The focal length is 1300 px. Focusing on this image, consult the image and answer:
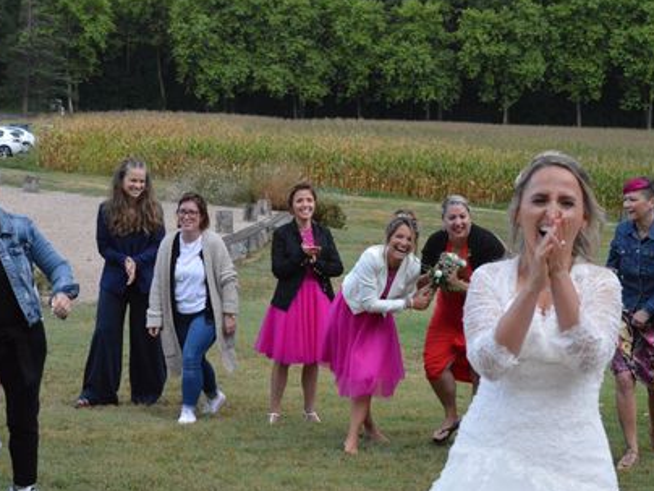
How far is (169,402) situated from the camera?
11666 mm

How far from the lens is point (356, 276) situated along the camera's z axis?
31.9 ft

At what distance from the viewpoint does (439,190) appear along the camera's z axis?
132ft

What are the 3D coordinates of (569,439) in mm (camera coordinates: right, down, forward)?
(779, 626, 4153)

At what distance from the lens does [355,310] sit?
9816mm

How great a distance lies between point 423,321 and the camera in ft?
59.0

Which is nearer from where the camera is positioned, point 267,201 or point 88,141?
point 267,201

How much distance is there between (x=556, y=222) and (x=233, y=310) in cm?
670

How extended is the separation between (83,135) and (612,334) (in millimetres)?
42320

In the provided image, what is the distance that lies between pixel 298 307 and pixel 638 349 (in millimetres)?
2798

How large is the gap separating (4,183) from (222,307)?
26.8 m

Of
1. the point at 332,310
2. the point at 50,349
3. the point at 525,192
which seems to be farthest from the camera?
the point at 50,349

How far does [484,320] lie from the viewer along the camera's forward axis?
4.27 m

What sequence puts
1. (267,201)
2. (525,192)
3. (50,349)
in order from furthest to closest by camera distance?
(267,201) > (50,349) > (525,192)

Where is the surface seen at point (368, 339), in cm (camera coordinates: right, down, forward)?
(32, 72, 991)

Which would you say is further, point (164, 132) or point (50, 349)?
point (164, 132)

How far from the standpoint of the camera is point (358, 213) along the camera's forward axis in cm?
3272

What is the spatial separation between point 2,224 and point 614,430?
19.1 ft

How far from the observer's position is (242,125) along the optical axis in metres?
57.4

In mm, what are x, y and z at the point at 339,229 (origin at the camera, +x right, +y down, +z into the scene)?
(267, -354, 28426)

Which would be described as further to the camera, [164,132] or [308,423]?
[164,132]

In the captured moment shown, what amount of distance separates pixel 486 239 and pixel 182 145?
112ft

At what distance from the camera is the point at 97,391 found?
11286mm
